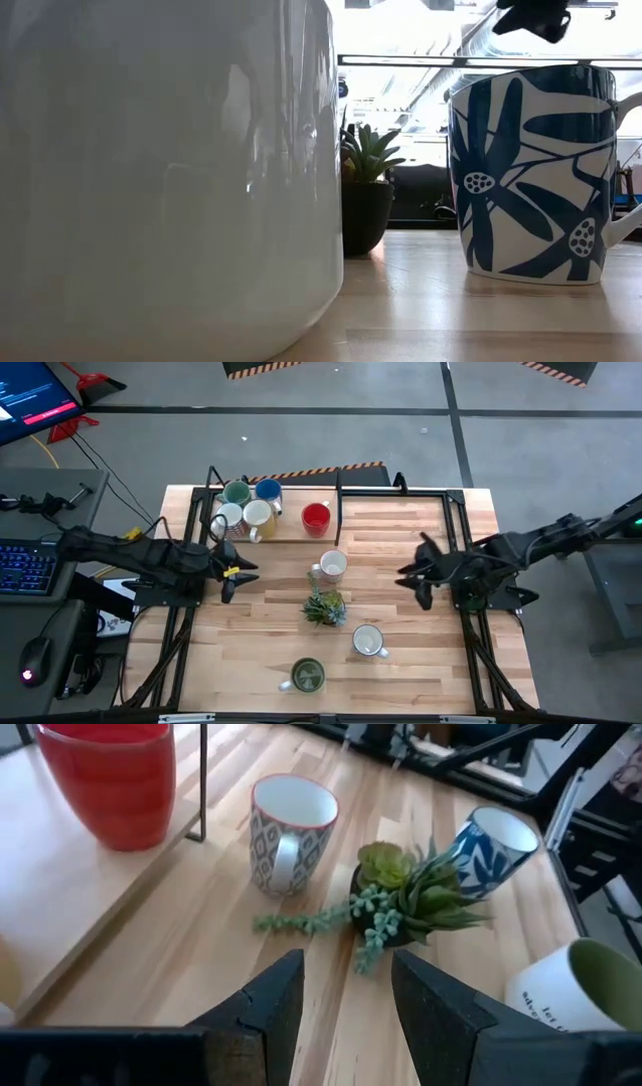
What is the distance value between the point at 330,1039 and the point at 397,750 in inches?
22.81

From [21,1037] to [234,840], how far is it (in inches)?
15.31

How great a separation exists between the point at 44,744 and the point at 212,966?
0.648 feet

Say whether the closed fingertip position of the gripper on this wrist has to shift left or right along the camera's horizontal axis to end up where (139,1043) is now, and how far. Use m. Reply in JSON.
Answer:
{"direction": "left", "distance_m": 0.030}

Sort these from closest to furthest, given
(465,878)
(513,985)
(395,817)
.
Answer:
(513,985) < (465,878) < (395,817)

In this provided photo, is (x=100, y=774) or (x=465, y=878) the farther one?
(x=465, y=878)

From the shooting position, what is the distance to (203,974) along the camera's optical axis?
286 millimetres

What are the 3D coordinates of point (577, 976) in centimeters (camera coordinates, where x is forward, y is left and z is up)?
(33.2, -26.3, -7.0)

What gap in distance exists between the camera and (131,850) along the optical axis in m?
0.290

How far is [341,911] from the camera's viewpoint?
32.3cm

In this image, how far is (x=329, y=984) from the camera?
31.2 cm

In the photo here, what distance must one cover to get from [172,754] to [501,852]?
33.4 centimetres

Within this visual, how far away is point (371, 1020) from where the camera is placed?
0.982ft

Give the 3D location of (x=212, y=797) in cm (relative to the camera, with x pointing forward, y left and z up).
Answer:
(44.3, 15.1, 15.1)

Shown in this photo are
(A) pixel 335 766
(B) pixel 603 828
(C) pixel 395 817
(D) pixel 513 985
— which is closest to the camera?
(D) pixel 513 985

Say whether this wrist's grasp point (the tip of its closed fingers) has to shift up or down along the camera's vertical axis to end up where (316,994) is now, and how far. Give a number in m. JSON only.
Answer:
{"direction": "down", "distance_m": 0.061}

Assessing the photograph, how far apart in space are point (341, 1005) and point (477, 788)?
57.1 centimetres

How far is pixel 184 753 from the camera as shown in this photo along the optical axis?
49.3 centimetres

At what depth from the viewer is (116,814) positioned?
0.249 m

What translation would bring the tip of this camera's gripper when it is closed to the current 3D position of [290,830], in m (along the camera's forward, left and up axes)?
(0.171, 0.038, 0.085)

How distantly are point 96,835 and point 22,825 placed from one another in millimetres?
72

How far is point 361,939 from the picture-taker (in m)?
0.354

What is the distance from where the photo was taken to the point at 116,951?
279 millimetres

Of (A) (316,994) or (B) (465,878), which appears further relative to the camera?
(B) (465,878)

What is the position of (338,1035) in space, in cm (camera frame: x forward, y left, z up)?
(28.2, -1.3, -11.1)

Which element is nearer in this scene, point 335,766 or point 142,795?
point 142,795

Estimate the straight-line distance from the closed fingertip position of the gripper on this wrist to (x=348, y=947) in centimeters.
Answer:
23.6
